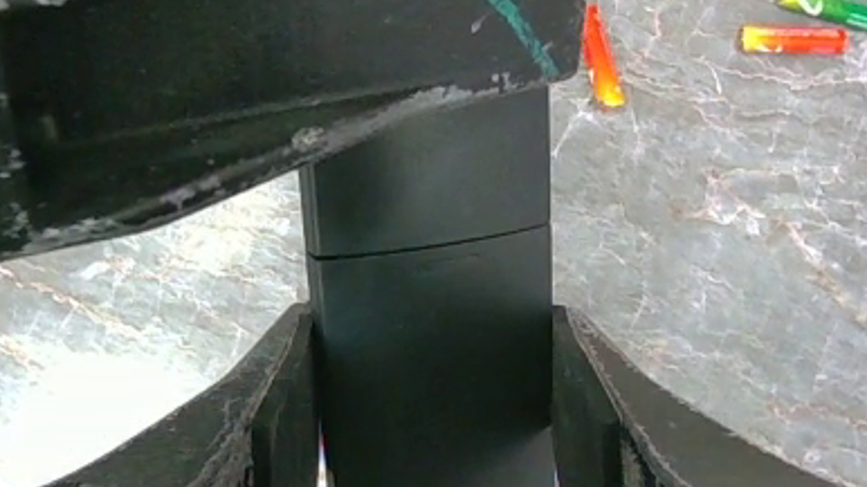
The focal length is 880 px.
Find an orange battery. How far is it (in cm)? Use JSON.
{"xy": [760, 39], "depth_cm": 35.5}
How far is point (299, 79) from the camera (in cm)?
9.7
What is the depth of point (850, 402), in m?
0.34
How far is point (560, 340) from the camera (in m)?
0.14
